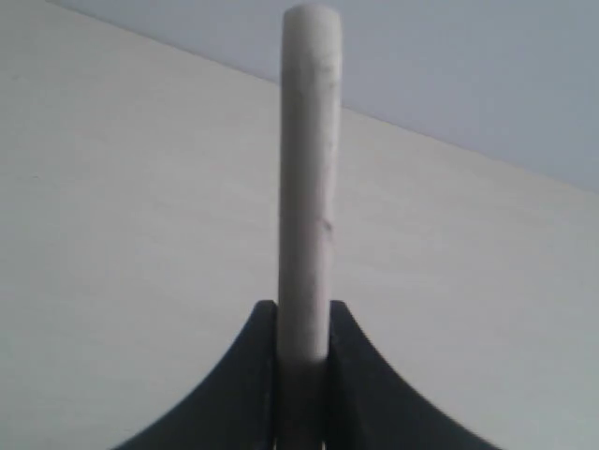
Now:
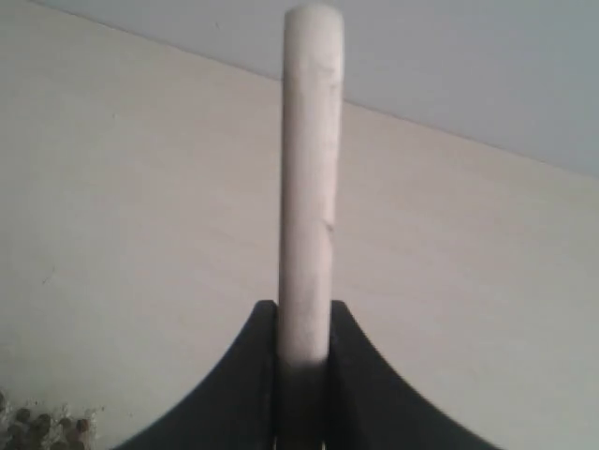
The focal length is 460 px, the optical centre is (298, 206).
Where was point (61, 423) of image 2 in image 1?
out of view
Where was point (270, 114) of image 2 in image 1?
[211, 91]
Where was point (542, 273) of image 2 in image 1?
[501, 236]
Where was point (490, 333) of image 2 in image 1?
[489, 291]
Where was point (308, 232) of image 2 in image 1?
moved
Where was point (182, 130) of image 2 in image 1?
[110, 100]
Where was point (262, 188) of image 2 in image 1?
[231, 166]
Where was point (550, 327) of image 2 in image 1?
[527, 281]
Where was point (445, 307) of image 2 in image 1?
[447, 273]
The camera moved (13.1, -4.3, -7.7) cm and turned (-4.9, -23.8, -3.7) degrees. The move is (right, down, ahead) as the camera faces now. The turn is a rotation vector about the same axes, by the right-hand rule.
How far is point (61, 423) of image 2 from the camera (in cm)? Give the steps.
Match in image 1: out of view, so can't triangulate
Depth by eye ≈ 29.0 cm
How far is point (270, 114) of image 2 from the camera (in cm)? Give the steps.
Match in image 1: (211, 91)
Lens distortion: small
With the camera's turn undone = (211, 91) rotated by (4.9, 23.8, 3.7) degrees = (415, 47)
Disparity in x = 415 - 270 = 145 px
Pixels from centre = 415 - 298 = 117 px
Depth = (focal length * move right - pixels from centre * move ahead) / disparity = (460 * 13.1 - 117 * (-7.7)) / 145 = (6026 - (-900.9)) / 145 = 6926.9 / 145 = 47.8 cm
